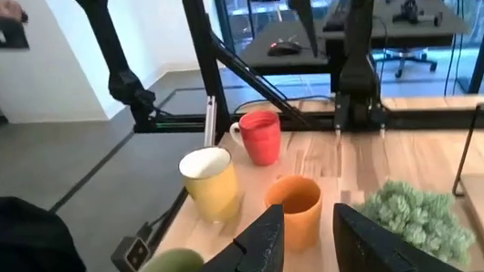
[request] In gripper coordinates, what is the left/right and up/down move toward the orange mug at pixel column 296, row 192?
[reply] right: 1.3 centimetres, then down: 15.9 centimetres
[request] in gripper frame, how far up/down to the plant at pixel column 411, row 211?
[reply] down: 12.0 centimetres
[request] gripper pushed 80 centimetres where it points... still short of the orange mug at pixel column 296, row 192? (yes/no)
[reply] no
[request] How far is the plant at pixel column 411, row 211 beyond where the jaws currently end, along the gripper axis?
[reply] 21.4 centimetres
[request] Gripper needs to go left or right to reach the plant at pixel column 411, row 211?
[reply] right
